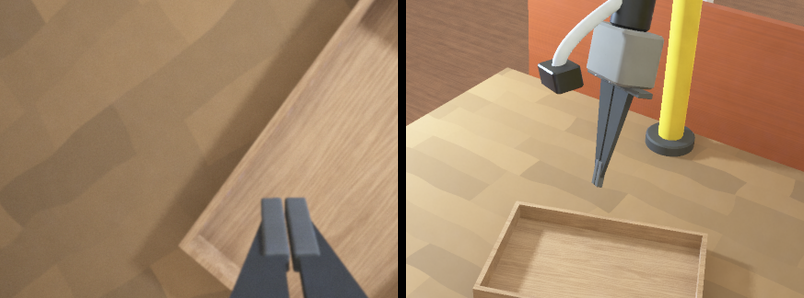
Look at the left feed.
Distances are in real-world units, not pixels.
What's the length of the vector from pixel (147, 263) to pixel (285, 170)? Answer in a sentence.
The distance separating pixel (147, 263) and pixel (285, 170) is roughly 0.172m.

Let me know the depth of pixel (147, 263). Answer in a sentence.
Looking through the camera, pixel (147, 263) is about 0.383m away.

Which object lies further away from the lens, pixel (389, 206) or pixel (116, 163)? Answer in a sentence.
Between pixel (389, 206) and pixel (116, 163), the greater distance from the camera belongs to pixel (116, 163).

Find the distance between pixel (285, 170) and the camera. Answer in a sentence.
The depth at pixel (285, 170) is 0.316m.

